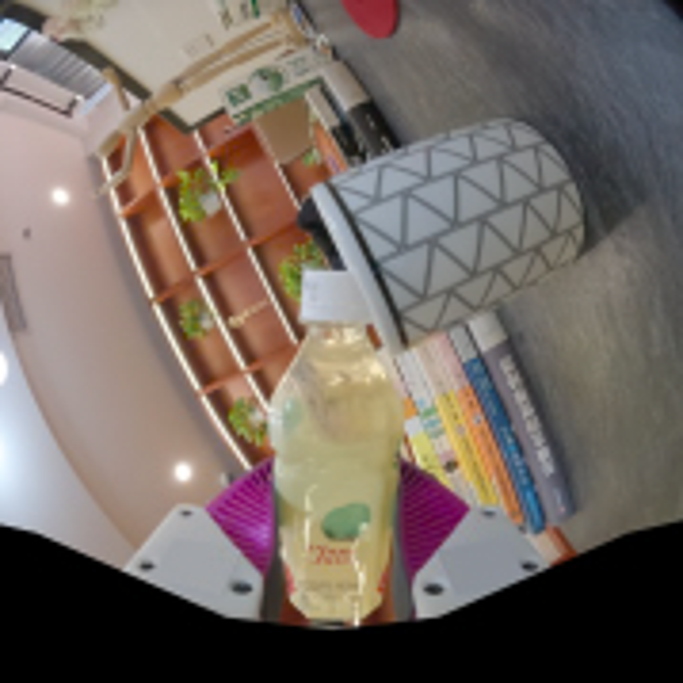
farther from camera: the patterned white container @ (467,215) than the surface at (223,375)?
no
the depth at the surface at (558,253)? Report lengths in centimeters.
roughly 11.3 centimeters
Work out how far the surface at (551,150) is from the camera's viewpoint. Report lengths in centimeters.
roughly 9.8 centimeters
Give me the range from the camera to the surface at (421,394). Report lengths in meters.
roughly 0.335 meters
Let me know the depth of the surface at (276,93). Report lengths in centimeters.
roughly 30.3 centimeters
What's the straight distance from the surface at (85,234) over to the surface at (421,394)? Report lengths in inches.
roughly 109.4 inches
